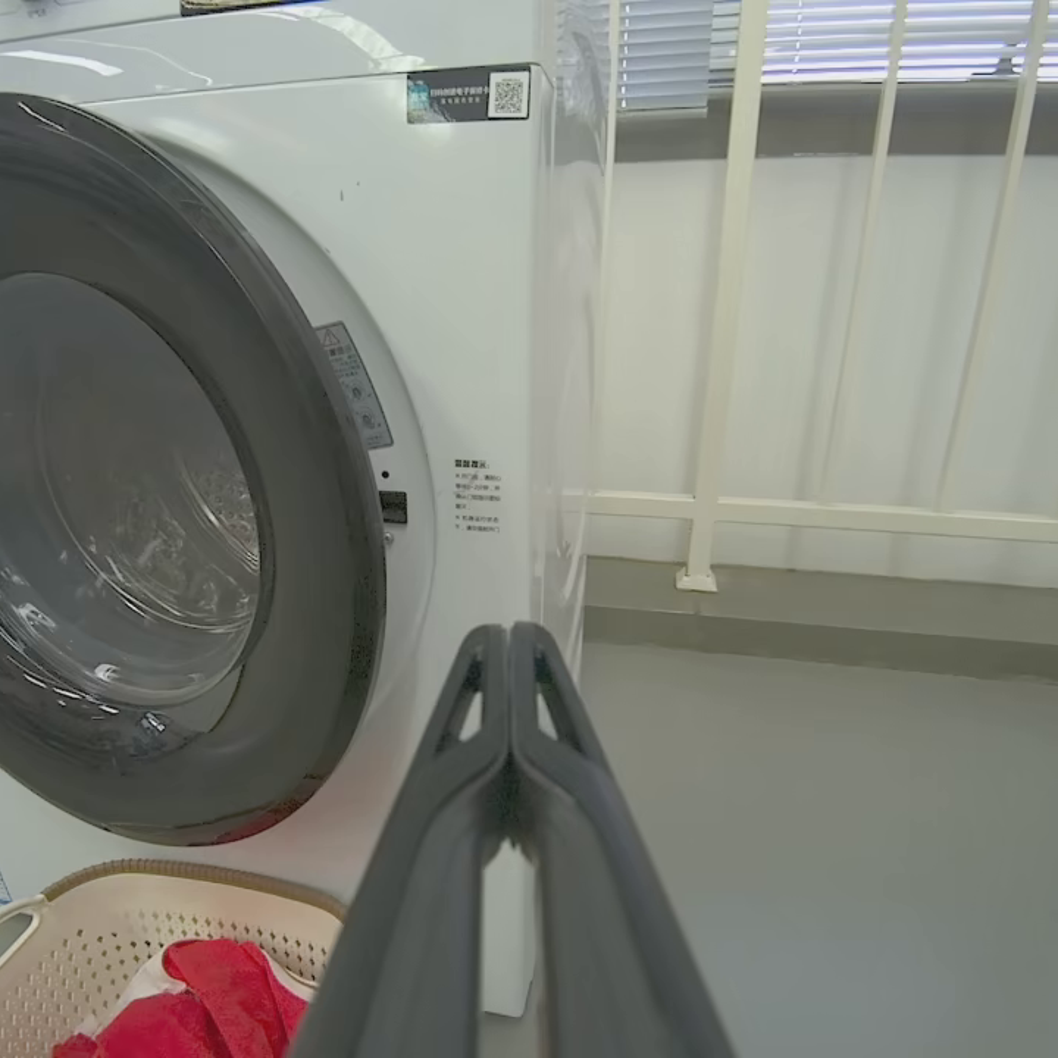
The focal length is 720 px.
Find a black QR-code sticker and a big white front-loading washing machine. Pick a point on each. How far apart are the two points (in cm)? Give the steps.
Black QR-code sticker: pixel (469, 96), depth ≈ 38.0 cm
Big white front-loading washing machine: pixel (462, 294), depth ≈ 41.6 cm
Offset across the image ≈ 9.3 cm
Depth offset = 41.6 - 38.0 = 3.6 cm
Total distance = sqrt(offset across the image^2 + depth offset^2) = sqrt(9.3^2 + 3.6^2) = 10.0 cm
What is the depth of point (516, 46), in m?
0.37
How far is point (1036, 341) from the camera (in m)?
1.20
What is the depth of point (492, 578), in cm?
47.4
